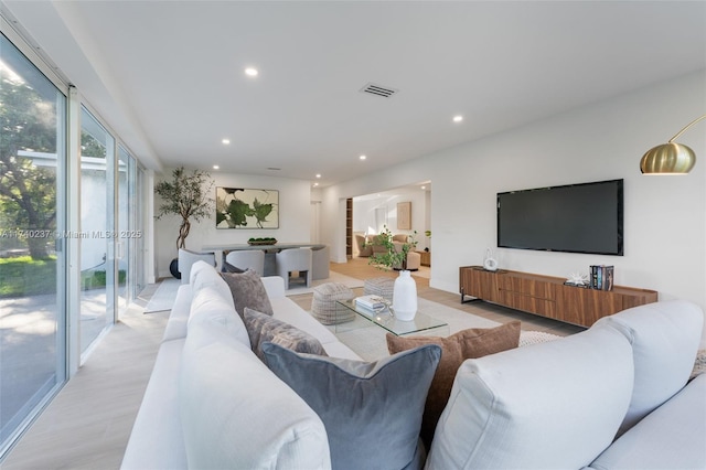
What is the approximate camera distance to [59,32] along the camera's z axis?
1.83 metres

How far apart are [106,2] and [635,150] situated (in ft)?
15.3

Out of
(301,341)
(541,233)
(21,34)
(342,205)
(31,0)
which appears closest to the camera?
(301,341)

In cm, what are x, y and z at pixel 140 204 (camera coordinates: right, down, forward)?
(-400, -57, 579)

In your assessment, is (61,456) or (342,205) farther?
(342,205)

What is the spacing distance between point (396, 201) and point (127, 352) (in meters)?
9.86

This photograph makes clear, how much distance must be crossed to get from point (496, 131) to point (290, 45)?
335 centimetres

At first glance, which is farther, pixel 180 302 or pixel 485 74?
pixel 485 74

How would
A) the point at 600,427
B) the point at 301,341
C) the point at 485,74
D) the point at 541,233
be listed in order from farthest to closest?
the point at 541,233, the point at 485,74, the point at 301,341, the point at 600,427

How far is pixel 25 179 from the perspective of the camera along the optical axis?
1.92 meters

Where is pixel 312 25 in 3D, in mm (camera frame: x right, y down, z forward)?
(-278, -1444, 2125)

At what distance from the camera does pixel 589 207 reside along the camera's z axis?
3510mm

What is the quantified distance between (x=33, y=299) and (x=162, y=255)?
5.48 m

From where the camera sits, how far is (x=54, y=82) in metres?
2.27

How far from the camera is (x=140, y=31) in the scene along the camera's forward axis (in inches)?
86.0

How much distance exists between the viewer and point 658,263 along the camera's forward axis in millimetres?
3023

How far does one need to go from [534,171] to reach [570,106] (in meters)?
0.85

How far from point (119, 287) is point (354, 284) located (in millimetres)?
3825

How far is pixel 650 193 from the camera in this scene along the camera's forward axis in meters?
3.06

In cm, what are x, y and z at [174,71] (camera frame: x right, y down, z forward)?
(-158, -145, 272)

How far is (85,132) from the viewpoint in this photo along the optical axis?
2.96 metres

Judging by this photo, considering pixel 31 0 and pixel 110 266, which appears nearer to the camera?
pixel 31 0

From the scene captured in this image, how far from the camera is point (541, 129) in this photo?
4004 millimetres
